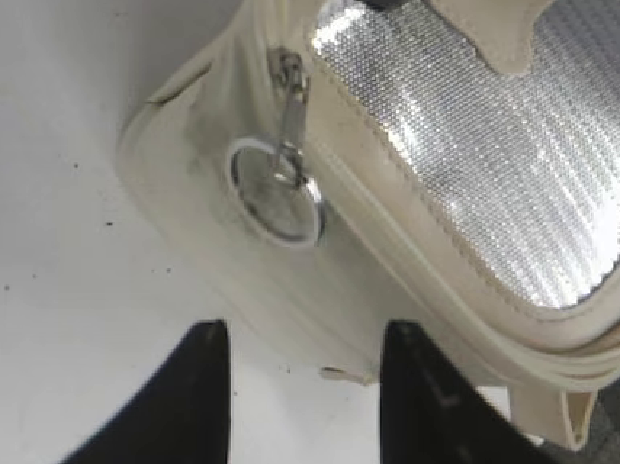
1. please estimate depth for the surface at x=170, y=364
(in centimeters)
That's 10.1 cm.
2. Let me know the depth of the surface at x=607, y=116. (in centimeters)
20.8 cm.
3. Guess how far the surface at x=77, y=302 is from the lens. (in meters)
0.270 m from the camera.
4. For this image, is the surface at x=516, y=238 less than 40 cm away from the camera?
yes
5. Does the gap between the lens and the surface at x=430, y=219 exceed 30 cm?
no
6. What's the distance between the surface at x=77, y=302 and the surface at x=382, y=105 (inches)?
It comes to 6.1 in.
